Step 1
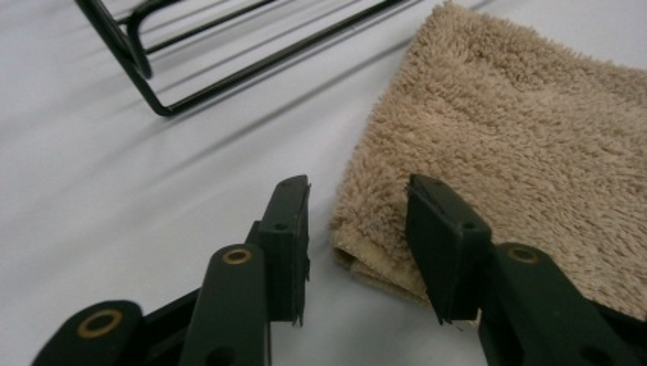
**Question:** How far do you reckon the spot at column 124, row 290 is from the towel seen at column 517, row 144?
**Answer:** 0.139 metres

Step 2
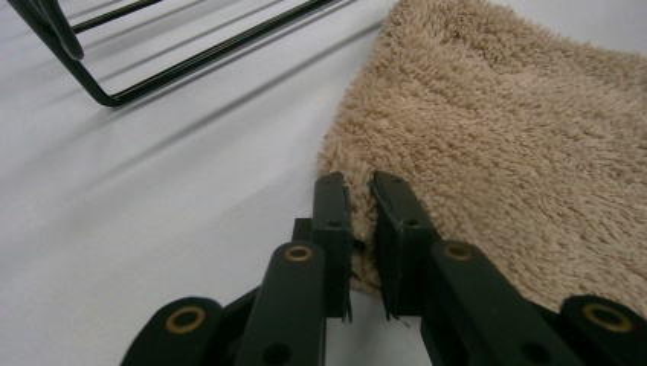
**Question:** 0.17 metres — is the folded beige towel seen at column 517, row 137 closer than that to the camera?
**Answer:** Yes

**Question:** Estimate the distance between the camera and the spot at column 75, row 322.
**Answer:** 0.092 metres

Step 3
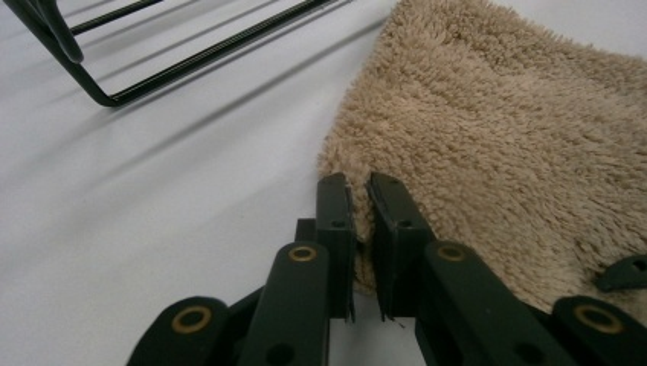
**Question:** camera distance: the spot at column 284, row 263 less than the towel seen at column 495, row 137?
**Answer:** Yes

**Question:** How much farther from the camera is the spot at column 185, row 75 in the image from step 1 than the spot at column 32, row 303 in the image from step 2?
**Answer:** 0.054 metres

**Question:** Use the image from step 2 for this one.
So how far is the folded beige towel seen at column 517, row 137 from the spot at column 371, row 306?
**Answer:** 0.070 metres

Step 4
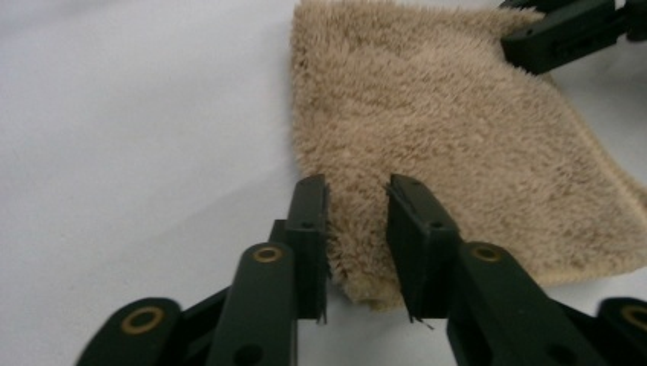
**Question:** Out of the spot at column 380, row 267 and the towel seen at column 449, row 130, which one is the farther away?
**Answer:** The towel seen at column 449, row 130

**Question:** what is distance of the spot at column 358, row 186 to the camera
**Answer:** 0.105 metres

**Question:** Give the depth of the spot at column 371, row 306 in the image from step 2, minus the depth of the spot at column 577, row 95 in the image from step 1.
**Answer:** -0.027 metres

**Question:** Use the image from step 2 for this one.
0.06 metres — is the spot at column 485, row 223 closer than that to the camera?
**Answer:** No

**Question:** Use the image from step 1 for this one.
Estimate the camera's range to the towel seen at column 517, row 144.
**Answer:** 0.109 metres

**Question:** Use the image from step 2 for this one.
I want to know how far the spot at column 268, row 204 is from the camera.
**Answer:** 0.113 metres

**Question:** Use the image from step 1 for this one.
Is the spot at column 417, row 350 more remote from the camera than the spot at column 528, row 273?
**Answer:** Yes

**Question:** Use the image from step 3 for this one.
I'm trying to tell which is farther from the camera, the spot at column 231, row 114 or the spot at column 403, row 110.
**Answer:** The spot at column 231, row 114

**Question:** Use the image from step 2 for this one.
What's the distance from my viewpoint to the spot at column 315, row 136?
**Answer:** 0.127 metres

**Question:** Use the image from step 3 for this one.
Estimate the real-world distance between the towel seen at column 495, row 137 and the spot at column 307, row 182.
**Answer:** 0.063 metres

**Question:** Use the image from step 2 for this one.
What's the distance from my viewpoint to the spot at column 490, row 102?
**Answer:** 0.112 metres

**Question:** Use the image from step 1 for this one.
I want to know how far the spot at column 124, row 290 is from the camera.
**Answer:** 0.108 metres

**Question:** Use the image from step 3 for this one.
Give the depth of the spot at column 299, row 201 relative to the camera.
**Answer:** 0.116 metres

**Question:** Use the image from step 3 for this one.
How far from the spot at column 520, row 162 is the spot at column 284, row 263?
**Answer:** 0.079 metres

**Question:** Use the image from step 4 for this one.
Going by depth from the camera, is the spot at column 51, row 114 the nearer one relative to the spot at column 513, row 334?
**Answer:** No

